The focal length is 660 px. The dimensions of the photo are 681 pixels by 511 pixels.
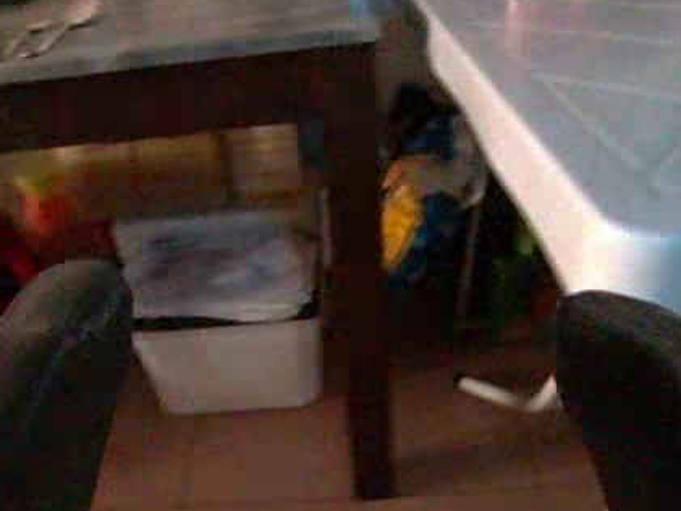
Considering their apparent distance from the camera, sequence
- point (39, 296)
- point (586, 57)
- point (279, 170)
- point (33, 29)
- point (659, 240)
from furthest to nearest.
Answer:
point (279, 170) → point (33, 29) → point (586, 57) → point (659, 240) → point (39, 296)

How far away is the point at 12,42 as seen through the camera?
0.660 metres

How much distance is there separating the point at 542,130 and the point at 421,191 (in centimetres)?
61.3

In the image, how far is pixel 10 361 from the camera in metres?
0.069

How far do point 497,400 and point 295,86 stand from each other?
2.176 feet

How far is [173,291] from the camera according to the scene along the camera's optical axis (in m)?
1.045

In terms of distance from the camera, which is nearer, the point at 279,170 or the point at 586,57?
the point at 586,57

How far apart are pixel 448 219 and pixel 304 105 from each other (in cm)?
39.8

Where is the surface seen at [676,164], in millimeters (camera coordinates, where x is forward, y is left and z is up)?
(289, -144, 39)

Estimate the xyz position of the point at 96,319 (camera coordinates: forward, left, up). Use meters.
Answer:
(0.084, 0.032, -0.008)

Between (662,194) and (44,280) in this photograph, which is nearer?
(44,280)

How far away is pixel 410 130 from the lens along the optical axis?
1114 mm

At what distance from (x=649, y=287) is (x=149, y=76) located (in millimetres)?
494

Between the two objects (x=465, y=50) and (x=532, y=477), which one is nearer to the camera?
(x=465, y=50)

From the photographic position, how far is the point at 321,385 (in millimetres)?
1163

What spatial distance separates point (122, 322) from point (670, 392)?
0.072m

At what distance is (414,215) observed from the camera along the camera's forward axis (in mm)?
956

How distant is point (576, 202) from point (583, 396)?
191 millimetres

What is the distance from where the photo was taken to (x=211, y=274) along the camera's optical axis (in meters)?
1.075

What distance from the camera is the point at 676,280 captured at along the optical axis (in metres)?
0.237

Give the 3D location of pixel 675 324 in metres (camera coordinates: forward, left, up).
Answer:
(0.086, -0.043, -0.009)

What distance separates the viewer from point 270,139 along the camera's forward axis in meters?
1.156

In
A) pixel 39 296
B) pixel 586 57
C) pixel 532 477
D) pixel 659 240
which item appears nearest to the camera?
pixel 39 296
